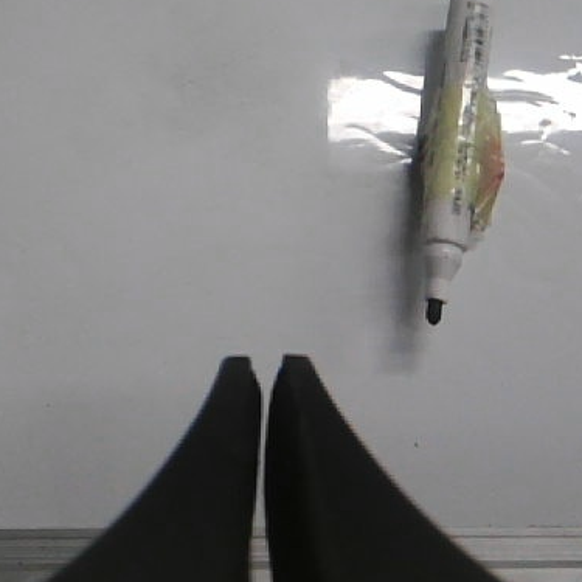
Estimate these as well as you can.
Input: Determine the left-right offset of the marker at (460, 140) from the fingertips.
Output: Right: 2.6 inches
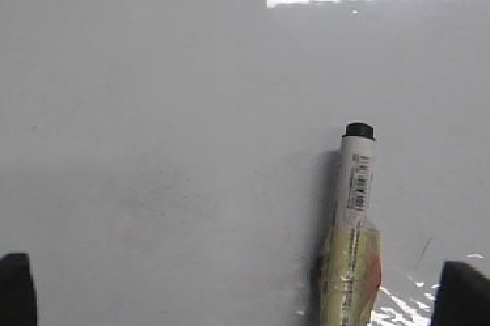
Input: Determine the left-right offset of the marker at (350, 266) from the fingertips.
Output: Right: 2.1 inches
